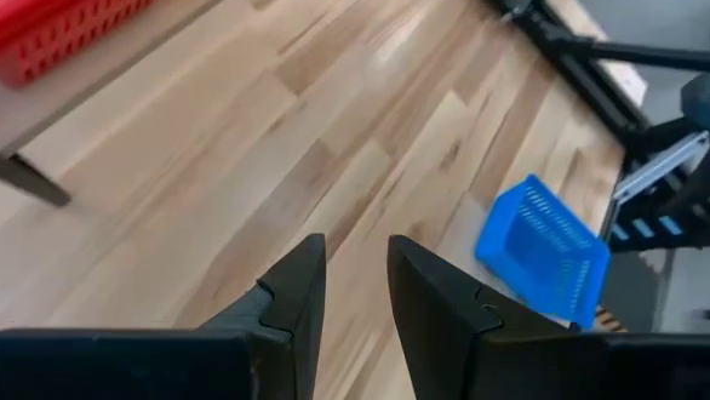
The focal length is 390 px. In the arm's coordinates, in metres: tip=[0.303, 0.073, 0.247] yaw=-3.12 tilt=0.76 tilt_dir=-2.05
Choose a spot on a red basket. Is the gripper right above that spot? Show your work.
Red basket: pixel (24, 12)
Where the gripper would land: (214, 289)
Offset right in the picture ≈ -0.103 m
Offset up in the picture ≈ 0.081 m
Picture right, in the arm's axes = (cos(yaw), sin(yaw)) = (cos(-3.12), sin(-3.12)) = (-1.000, -0.022)
Picture up, in the arm's axes = (-sin(yaw), cos(yaw)) = (0.022, -1.000)
Move = offset right * picture right + offset up * picture up = -0.103 * (-1.000, -0.022) + 0.081 * (0.022, -1.000) = (0.105, -0.079) m
New position = tip + move = (0.303, 0.073) + (0.105, -0.079) = (0.408, -0.006) m
Distance to move = sqrt(0.105^2 + (-0.079)^2) = 0.131 m
Lined up (within 0.02 m)? 0.131 >= 0.02, so no
